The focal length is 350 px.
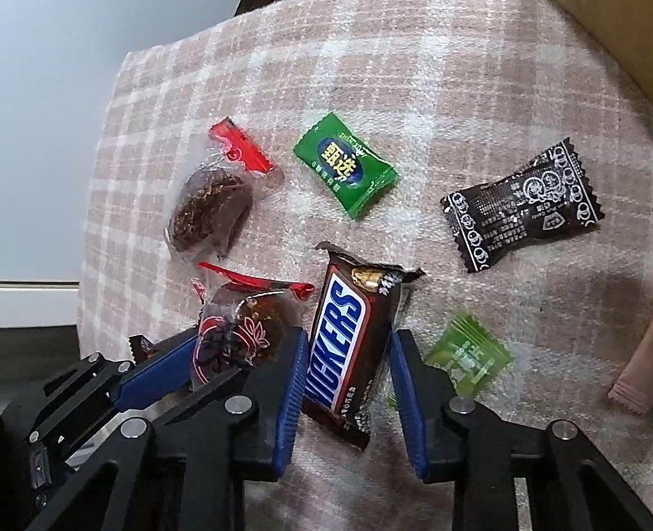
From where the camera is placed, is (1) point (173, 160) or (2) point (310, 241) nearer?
(2) point (310, 241)

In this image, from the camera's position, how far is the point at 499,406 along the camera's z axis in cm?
10.4

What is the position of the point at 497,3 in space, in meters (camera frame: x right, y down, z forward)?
(0.069, -0.108, 0.100)

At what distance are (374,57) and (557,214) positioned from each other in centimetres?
9.7

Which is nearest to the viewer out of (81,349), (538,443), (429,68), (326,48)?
(538,443)

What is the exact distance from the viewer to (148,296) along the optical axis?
0.206 meters

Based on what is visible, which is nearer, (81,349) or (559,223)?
(559,223)

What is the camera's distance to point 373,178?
0.126 metres

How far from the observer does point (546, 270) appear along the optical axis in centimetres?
9.8

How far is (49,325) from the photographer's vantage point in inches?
10.41

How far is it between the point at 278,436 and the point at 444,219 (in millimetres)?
87

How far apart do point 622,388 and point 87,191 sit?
1.279 feet

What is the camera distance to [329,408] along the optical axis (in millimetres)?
118

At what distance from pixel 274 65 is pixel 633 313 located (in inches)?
7.44

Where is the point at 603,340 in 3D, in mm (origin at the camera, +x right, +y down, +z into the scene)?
(91, 26, 86)

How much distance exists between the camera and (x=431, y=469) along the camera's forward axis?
6.6 cm

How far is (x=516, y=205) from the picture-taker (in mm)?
94

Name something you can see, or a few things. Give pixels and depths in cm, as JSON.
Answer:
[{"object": "green candy", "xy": [346, 165], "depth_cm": 12.9}, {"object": "black candy", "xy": [524, 204], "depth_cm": 9.3}, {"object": "pale green packet", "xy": [468, 357], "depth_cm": 10.6}]
